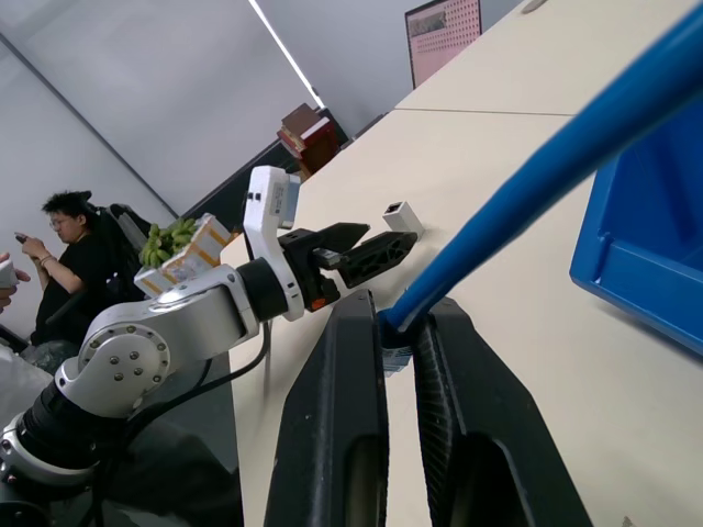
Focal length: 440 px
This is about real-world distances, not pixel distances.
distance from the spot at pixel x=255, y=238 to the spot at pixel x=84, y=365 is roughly 13.7 cm
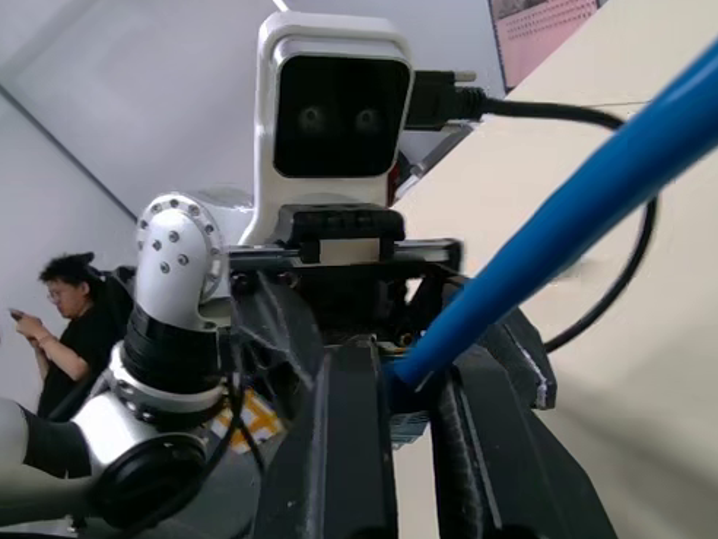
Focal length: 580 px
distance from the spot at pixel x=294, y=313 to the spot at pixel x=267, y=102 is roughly 6.4 cm
